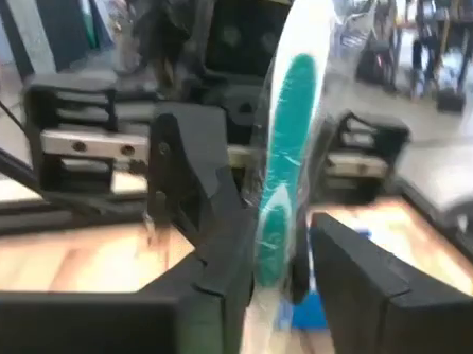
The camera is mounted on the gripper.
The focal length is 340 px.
Prompt: How much should the claw move across and up or down to aim at the handle seen at (276, 222)?
Response: 0.004 m left, then 0.005 m up.

Prompt: how far away is the handle seen at (276, 222) from the camera in this shot
Response: 0.100 m.

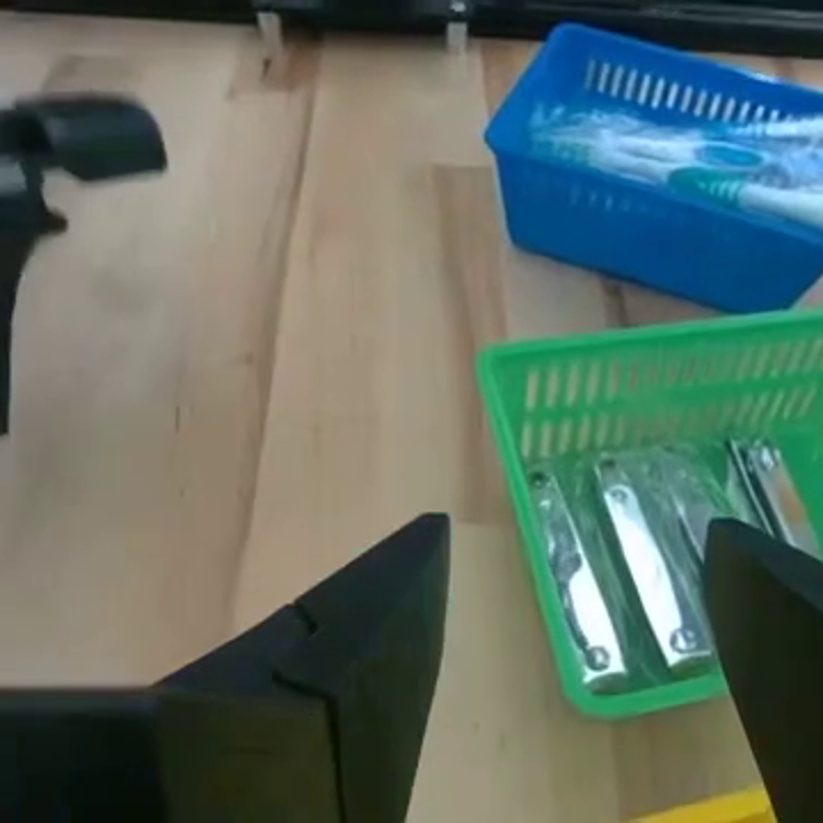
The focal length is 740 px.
Prompt: how far away is the green bin seen at (757, 494) from the camera in this shot
Response: 0.261 m.

